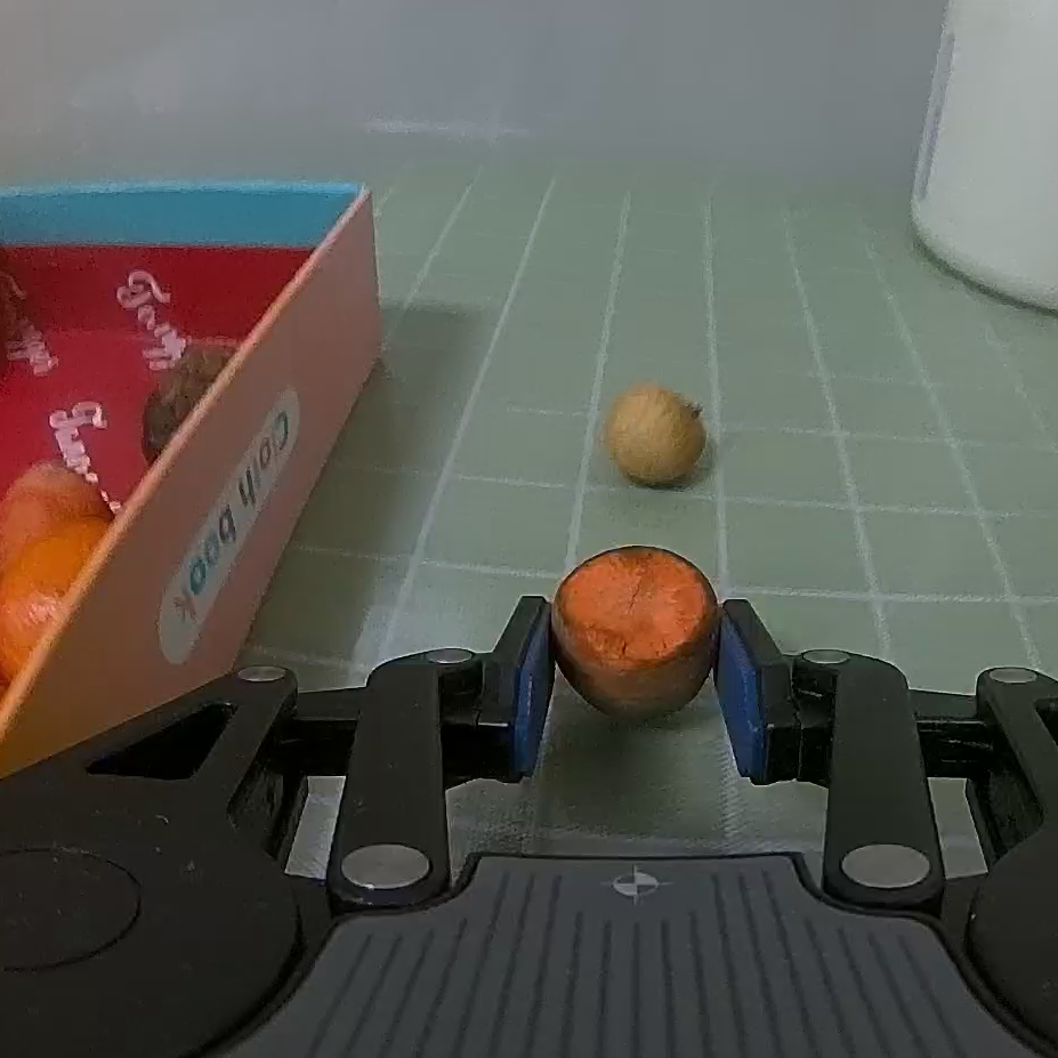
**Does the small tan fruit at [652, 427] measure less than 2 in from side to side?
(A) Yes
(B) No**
(A)

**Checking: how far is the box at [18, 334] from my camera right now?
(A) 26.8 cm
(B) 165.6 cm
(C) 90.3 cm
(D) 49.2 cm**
(A)

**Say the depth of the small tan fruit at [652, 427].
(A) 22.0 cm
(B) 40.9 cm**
(A)

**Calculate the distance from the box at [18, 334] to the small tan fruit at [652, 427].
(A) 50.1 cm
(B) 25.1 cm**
(B)

